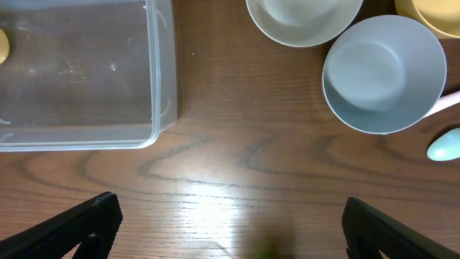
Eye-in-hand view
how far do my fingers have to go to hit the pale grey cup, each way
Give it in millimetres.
187 mm right, then 21 mm up, then 210 mm forward
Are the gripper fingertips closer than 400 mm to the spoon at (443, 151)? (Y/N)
Y
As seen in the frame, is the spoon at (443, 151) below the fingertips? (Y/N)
N
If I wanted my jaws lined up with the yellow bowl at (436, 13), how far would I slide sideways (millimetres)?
236 mm right
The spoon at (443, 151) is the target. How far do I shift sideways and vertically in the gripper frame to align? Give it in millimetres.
255 mm right, then 68 mm down
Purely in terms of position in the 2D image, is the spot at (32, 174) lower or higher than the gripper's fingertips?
higher
